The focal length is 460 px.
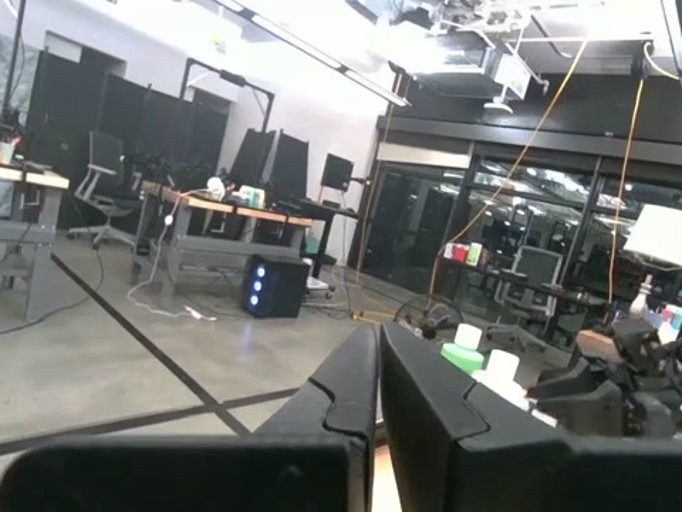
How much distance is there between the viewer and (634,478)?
0.035 metres

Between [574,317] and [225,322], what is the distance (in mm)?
2832

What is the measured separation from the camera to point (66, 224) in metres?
4.136

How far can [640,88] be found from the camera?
4016mm

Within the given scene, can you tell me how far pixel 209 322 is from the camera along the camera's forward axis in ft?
10.934

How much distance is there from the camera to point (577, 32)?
12.453 feet

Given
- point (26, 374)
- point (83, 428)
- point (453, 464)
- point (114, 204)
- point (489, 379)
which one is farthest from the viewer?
point (114, 204)

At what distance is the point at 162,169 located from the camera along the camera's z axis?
358.0 centimetres

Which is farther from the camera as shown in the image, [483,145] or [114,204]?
[483,145]

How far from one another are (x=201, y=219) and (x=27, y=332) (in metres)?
1.405

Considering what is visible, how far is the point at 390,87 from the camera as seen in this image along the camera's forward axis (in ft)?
17.273

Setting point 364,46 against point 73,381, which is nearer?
point 73,381

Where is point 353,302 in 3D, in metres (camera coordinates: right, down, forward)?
(0.123, 0.471, 4.689)

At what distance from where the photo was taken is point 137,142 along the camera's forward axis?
4.293m

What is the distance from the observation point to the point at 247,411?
226.2 cm

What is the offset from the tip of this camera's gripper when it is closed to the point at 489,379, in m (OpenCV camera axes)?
(0.139, 0.103, 0.349)

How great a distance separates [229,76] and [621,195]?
3895 mm

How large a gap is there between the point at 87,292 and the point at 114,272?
610 millimetres

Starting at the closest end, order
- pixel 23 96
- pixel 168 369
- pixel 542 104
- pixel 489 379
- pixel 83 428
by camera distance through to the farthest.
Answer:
pixel 489 379, pixel 83 428, pixel 168 369, pixel 23 96, pixel 542 104

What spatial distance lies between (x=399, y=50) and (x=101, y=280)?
11.141 ft

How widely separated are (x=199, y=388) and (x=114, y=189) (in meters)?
2.667

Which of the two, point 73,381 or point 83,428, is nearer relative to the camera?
point 83,428

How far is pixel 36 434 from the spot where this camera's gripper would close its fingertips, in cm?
208.3

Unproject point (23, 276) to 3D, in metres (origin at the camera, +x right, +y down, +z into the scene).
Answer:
(-1.897, 0.123, 2.725)

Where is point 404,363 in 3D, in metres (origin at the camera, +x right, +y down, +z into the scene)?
(0.011, 0.019, 0.082)

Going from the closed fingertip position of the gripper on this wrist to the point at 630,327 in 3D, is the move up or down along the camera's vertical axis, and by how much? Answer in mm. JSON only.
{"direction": "down", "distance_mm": 58}

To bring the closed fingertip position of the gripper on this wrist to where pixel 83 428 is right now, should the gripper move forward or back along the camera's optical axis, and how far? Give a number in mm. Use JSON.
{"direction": "forward", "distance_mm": 1703}
